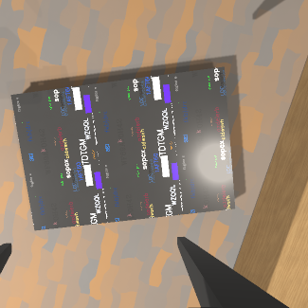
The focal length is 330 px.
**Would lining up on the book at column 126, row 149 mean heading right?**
yes

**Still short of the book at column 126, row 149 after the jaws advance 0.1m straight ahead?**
yes

